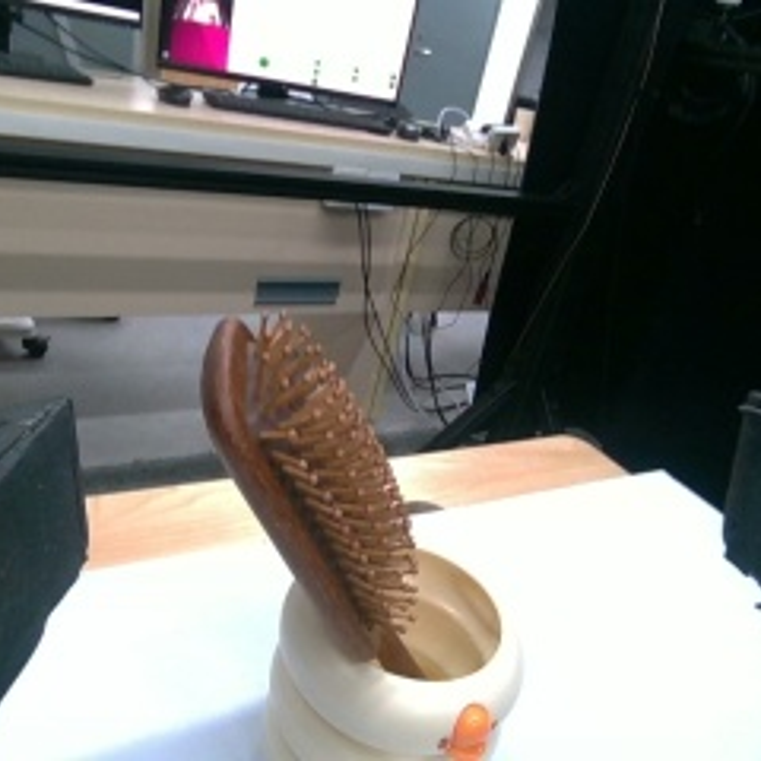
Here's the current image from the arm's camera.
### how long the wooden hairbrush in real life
About 12.1 centimetres.

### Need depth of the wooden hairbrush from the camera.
Approximately 20.7 centimetres.

